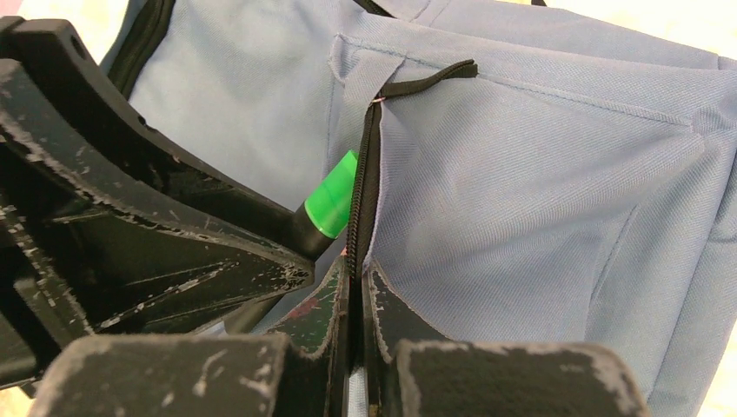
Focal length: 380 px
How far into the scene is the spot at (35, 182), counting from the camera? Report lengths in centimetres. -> 9.4 centimetres, roughly.
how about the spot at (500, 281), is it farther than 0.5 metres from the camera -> no
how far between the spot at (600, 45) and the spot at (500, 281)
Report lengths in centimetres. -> It's about 19.5 centimetres.
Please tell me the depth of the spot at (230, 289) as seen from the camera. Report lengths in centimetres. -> 14.6 centimetres from the camera.
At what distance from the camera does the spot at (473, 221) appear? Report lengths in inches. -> Depth: 9.0 inches.
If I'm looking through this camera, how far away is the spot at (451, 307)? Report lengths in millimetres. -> 225 millimetres.
